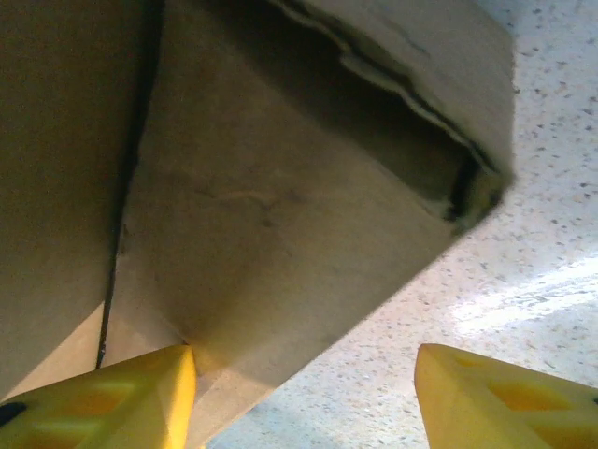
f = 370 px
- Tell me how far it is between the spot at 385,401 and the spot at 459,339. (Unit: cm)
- Approximately 10.3 cm
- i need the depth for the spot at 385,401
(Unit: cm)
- Approximately 30.1 cm
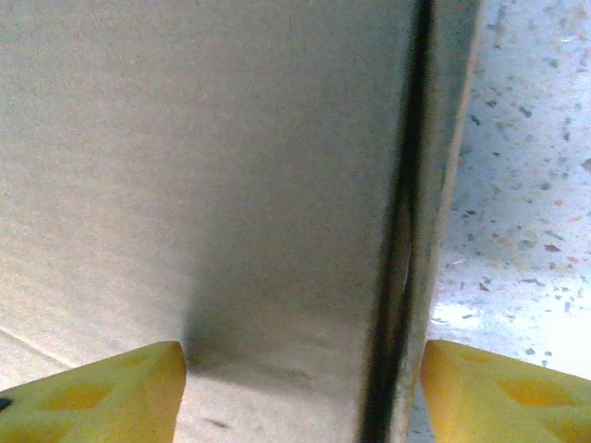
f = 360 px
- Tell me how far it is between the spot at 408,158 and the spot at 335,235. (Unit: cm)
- Approximately 3.1 cm
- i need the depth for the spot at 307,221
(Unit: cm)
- Approximately 11.3 cm
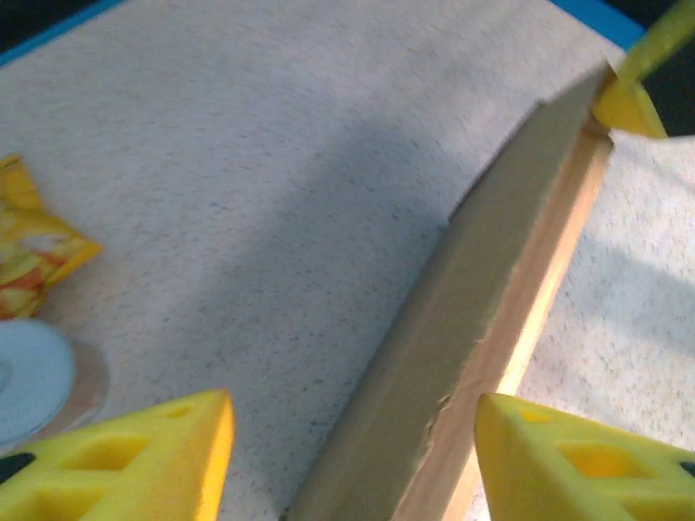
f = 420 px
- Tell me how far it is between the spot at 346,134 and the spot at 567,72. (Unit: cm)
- Approximately 29.0 cm
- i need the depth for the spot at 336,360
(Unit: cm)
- Approximately 34.2 cm
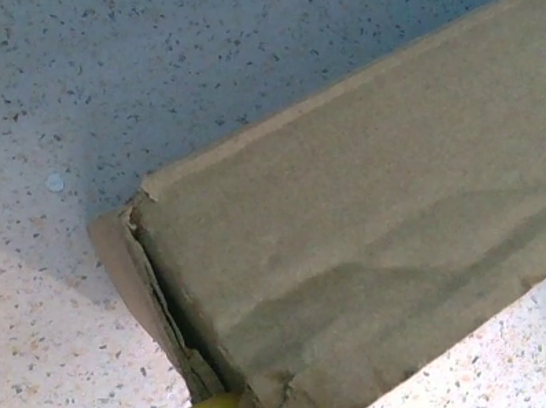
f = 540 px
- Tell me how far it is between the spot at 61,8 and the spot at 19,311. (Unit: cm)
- Approximately 13.4 cm
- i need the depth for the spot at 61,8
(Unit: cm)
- Approximately 23.5 cm
